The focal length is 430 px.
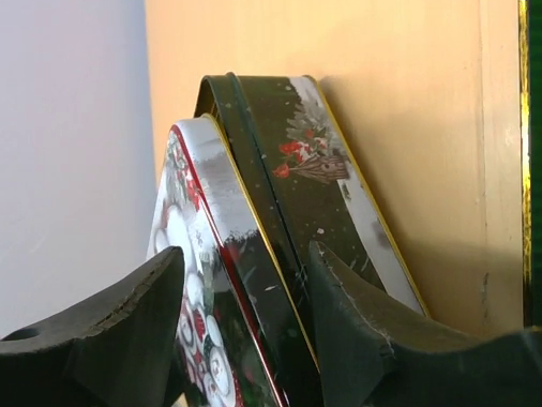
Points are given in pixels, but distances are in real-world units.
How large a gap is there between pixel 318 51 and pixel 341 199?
9.8 centimetres

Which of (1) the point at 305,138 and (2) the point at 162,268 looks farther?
(1) the point at 305,138

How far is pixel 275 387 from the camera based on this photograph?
0.126 metres

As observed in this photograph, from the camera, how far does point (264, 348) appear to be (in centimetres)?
13.1

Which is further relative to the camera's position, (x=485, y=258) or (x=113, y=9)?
(x=113, y=9)

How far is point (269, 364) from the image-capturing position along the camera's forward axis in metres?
0.129

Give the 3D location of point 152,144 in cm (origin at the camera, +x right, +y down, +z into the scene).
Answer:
(-17.8, -8.9, 63.0)

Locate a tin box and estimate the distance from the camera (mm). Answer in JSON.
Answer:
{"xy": [311, 155], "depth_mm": 169}

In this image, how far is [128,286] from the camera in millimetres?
103

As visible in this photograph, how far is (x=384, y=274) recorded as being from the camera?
0.496 ft

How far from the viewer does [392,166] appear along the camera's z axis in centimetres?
17.8

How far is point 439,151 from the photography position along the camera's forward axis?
0.156 metres

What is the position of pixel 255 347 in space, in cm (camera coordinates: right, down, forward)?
(-0.5, 4.5, 13.3)

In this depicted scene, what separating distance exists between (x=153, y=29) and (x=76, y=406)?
596 millimetres

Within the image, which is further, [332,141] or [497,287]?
[332,141]

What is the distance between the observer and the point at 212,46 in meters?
0.367

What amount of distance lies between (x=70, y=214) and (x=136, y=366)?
1.820ft

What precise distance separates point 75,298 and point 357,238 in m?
0.552
